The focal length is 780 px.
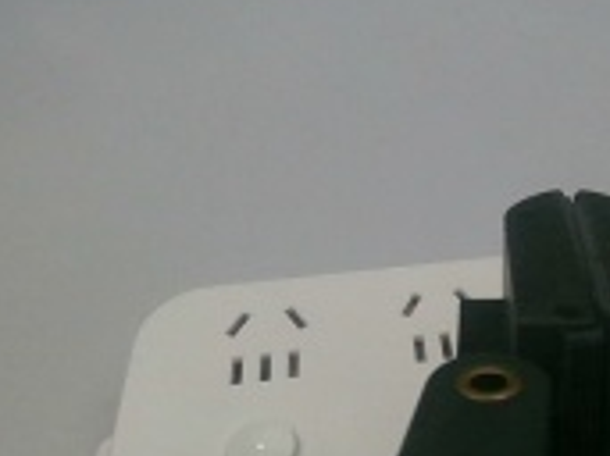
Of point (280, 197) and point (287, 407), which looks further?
point (280, 197)

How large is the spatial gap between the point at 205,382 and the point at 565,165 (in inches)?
6.30

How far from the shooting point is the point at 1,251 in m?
0.278

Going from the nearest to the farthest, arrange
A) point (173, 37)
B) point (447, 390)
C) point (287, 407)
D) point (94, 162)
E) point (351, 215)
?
point (447, 390)
point (287, 407)
point (351, 215)
point (94, 162)
point (173, 37)

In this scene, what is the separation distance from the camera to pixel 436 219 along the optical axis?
26.6 cm

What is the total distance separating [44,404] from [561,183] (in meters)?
0.178

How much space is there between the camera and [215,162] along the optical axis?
302mm

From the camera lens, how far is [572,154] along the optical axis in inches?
11.12

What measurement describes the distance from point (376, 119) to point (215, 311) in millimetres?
134

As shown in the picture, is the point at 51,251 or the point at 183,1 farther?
the point at 183,1

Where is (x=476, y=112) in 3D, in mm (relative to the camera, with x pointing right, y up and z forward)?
(70, 47, 310)

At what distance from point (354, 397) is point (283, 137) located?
0.495 feet

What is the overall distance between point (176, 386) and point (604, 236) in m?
0.125

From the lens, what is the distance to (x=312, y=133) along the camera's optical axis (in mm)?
309

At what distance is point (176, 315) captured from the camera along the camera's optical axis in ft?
0.677

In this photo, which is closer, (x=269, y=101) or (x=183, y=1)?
(x=269, y=101)

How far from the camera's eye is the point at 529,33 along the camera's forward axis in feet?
1.155

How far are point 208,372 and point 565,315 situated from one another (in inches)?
4.99

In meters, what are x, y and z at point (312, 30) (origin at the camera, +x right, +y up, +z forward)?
(0.005, 0.093, 0.370)

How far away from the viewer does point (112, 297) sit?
257mm

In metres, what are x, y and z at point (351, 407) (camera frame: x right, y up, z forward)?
(0.011, -0.040, 0.177)

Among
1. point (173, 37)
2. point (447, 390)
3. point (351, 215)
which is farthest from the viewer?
point (173, 37)

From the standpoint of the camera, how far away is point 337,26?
37.2cm
